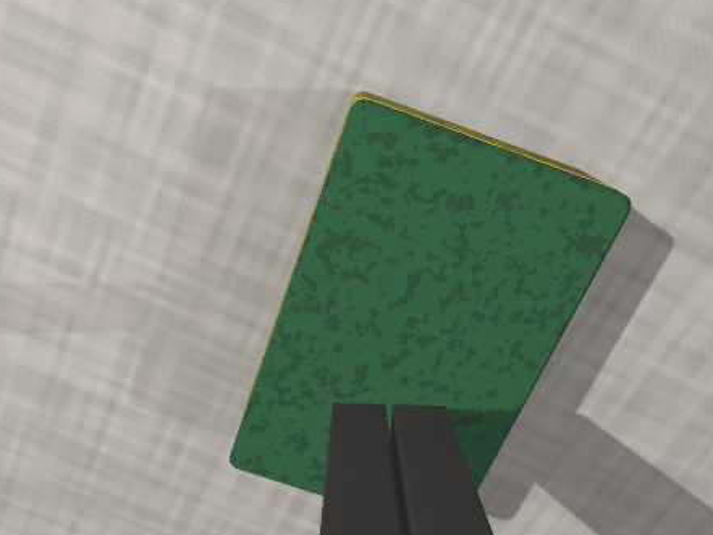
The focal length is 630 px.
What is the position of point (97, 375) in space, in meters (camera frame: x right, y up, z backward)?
(-0.071, -0.030, -0.167)

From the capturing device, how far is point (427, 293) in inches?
5.01

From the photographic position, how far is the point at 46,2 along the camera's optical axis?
0.450 feet

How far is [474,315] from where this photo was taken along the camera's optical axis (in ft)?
0.422

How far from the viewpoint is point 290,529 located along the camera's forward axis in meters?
0.183

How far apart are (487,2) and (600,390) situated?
10.0 centimetres

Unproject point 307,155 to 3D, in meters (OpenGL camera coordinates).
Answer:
(-0.011, 0.026, -0.148)

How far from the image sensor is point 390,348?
0.430ft

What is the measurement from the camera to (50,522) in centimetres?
18.3

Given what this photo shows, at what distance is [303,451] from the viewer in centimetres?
13.9

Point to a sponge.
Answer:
(424,286)

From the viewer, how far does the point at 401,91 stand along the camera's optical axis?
0.471 feet

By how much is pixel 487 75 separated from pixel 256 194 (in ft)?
0.192
